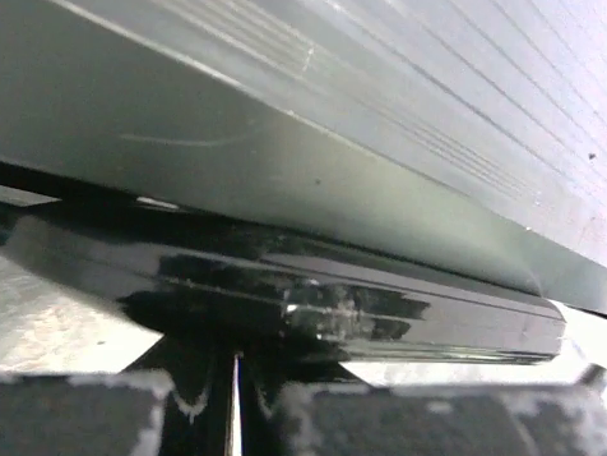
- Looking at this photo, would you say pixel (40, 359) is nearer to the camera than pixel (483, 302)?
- no
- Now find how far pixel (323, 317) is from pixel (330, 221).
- 1.5 centimetres
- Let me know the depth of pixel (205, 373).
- 7.8 centimetres
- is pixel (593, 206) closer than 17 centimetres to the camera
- yes
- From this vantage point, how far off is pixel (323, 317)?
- 7.2 centimetres
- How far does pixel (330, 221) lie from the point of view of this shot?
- 8.0 centimetres
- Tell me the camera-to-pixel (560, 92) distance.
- 11.2 centimetres
